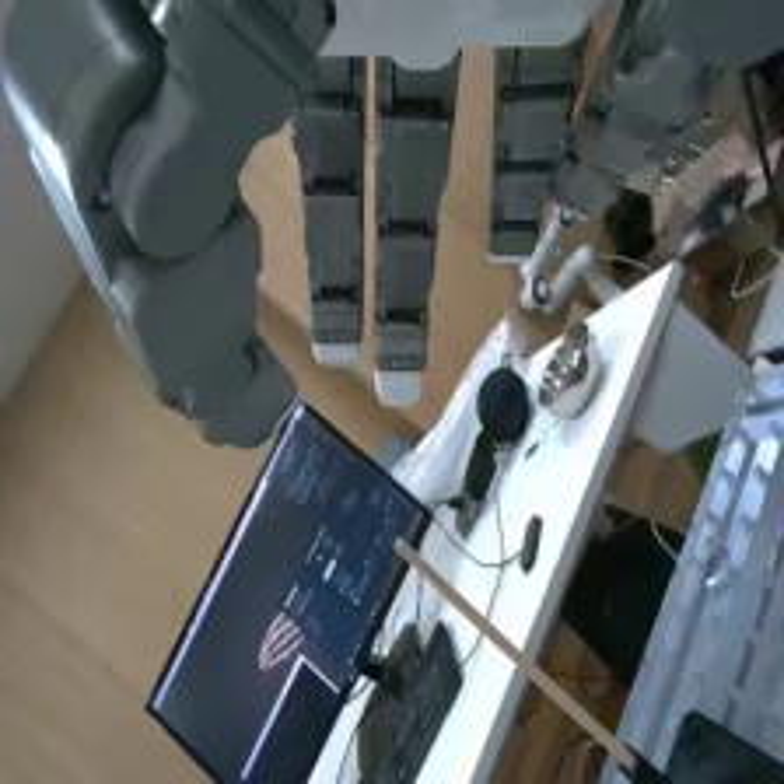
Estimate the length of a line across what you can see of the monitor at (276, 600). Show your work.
Real size ≈ 32.4 cm
Edges: (214, 570), (368, 645)
Size in pixels = √((368 - 214)² + (645 - 570)²) = 171 px
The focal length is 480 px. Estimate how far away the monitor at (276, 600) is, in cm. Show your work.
Distance from the camera = focal length × real size / size in pixels = 480 × 32.4 / 171 = 90.9 cm
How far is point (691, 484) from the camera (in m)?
1.536
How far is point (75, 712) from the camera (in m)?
2.367
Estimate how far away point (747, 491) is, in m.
0.299
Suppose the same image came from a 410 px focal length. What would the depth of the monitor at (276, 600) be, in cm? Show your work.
Distance from the camera = focal length × real size / size in pixels = 410 × 32.4 / 171 = 77.7 cm
